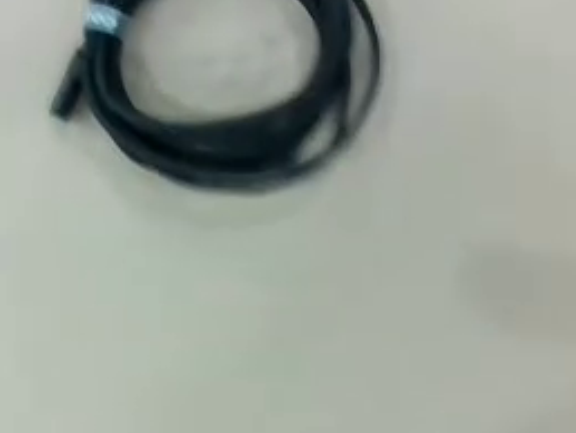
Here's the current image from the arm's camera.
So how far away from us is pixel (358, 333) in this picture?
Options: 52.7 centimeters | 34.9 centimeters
34.9 centimeters
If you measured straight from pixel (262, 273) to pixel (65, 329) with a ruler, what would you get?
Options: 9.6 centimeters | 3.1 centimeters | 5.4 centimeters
9.6 centimeters
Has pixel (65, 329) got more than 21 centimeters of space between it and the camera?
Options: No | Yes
Yes
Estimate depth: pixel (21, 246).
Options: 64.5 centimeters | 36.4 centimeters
36.4 centimeters
